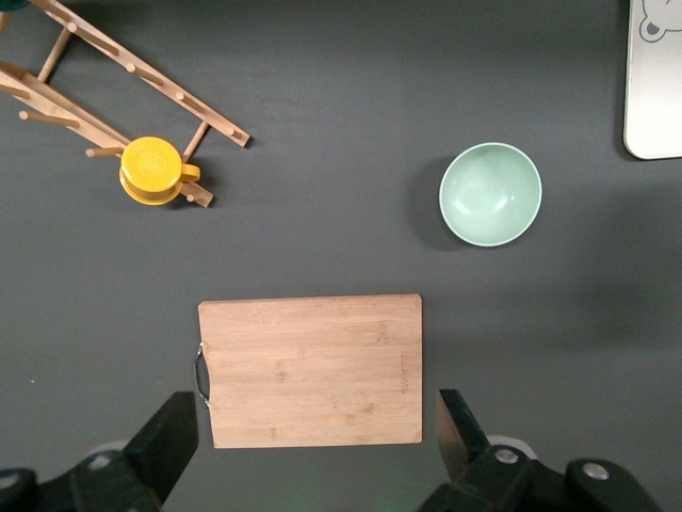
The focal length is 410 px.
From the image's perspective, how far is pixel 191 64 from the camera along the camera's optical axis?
1.852 feet

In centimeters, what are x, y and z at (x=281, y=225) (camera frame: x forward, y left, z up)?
(60.3, 9.1, 5.1)

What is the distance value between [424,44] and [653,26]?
0.305 meters

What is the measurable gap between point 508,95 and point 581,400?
1.573 feet

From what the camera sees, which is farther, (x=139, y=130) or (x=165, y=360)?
(x=165, y=360)

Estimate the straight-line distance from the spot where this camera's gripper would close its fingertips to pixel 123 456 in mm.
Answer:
74

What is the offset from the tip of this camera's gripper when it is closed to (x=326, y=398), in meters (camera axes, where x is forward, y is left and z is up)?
(0.471, 0.017, -0.150)

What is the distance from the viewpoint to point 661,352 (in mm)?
632

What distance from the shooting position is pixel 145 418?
0.657 metres

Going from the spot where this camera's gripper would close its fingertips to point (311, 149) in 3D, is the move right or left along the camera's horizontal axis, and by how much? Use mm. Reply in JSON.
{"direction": "left", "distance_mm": 36}

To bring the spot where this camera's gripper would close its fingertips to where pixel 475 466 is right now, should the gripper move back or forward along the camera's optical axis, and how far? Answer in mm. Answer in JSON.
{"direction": "back", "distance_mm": 62}

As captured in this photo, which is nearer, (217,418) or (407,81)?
(407,81)

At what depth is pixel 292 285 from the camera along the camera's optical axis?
618mm

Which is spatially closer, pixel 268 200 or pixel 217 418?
pixel 268 200

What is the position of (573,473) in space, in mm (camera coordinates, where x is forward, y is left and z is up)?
(97, -54, -50)

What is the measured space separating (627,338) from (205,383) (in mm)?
656

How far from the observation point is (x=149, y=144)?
48.1 centimetres

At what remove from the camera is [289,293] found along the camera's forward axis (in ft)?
2.034

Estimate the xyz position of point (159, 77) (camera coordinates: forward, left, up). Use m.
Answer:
(0.516, 0.233, 0.230)

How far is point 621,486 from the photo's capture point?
9.1cm

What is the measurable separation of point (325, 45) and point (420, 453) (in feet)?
2.073

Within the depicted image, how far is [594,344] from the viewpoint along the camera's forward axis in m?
0.630

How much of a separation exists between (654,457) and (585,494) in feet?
2.542

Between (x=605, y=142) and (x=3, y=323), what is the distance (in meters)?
0.934

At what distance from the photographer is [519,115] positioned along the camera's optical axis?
574 mm
